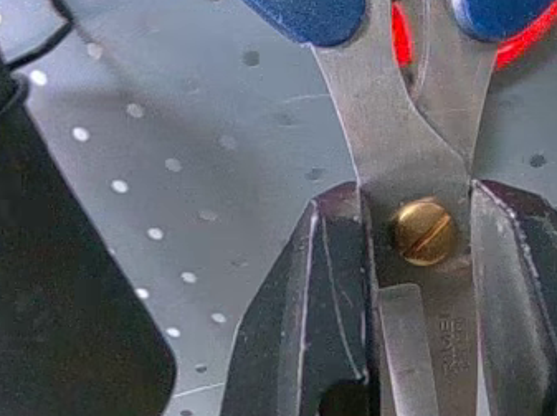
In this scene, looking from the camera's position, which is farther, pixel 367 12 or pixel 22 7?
pixel 22 7

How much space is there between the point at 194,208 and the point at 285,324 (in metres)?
0.188

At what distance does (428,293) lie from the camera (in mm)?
104

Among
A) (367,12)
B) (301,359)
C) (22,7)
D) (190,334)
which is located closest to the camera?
(301,359)

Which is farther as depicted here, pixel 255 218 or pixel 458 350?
pixel 255 218

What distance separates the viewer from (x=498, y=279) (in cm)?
8.3

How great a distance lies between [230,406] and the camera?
0.214ft

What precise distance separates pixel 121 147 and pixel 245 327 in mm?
183

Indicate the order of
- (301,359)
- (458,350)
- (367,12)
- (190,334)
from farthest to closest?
(190,334)
(458,350)
(367,12)
(301,359)

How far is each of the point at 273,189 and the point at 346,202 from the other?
0.152 metres

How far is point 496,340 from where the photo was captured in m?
0.084

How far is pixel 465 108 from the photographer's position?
0.305 ft

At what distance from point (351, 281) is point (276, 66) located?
15.0 centimetres

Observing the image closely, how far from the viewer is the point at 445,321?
106 mm

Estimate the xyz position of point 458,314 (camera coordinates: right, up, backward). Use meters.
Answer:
(0.029, -0.017, -0.106)

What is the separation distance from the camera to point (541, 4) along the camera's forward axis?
0.283 ft

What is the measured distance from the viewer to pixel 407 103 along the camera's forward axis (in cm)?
9.2

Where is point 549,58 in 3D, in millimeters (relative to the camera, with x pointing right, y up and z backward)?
(85, 47, -192)

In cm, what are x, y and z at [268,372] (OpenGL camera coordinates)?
(-0.1, -1.6, -6.7)

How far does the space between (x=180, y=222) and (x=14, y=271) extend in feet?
0.313

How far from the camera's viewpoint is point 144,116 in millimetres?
235

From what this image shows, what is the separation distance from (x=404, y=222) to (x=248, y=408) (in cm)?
4.3

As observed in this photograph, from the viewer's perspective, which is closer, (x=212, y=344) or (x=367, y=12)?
(x=367, y=12)
